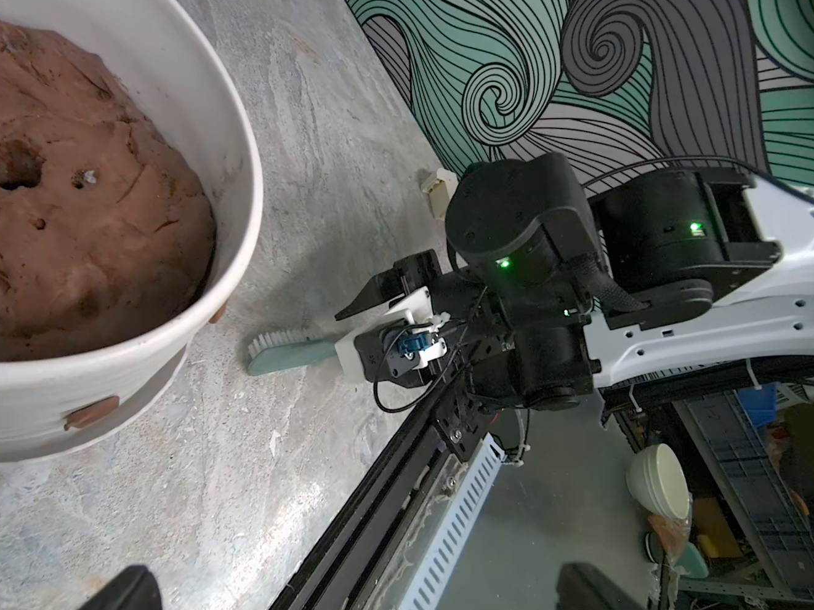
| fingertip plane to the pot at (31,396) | 0.054 m. |
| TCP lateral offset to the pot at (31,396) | Left 0.109 m. |
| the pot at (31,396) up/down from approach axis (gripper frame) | Up 0.013 m. |
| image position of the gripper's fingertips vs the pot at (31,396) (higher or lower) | Lower. |
